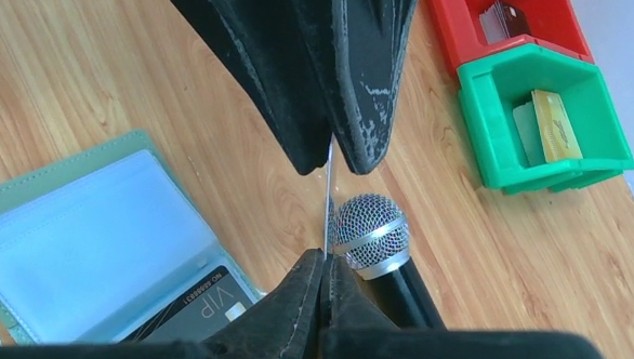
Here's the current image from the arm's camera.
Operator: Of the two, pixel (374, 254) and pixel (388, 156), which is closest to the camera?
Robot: pixel (374, 254)
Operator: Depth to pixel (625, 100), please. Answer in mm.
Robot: 606 mm
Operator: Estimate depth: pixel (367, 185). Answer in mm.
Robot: 351 mm
